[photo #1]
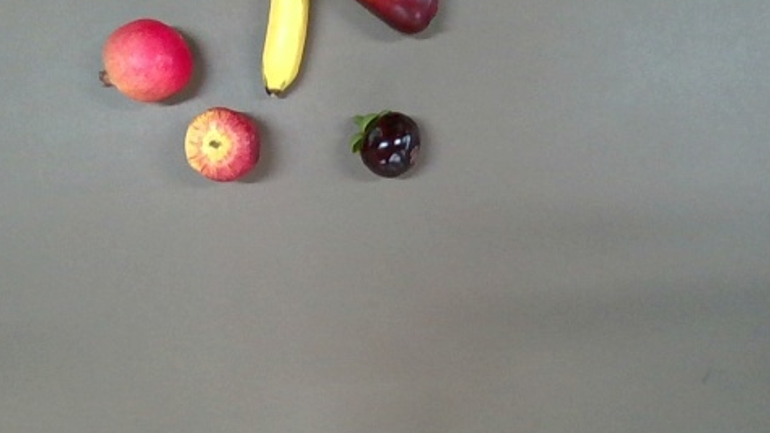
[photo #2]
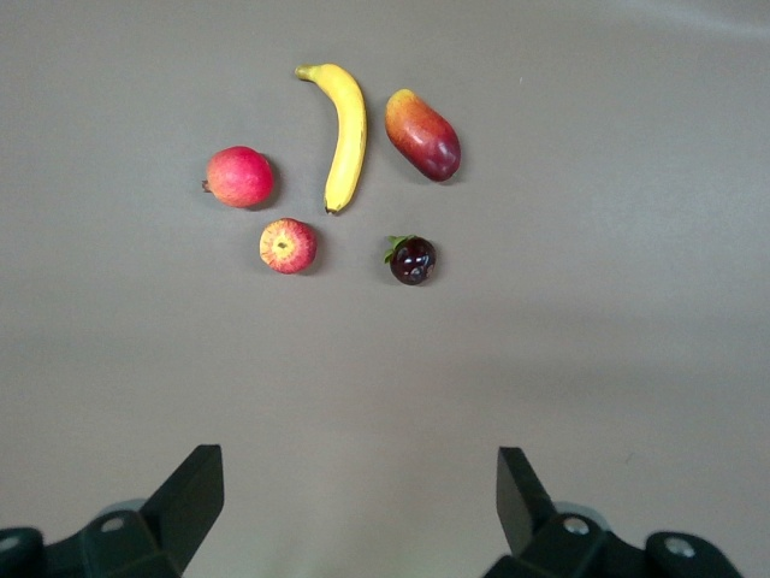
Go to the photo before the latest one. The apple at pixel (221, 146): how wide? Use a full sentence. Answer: From the image, the width of the apple at pixel (221, 146) is estimated at 68 mm.
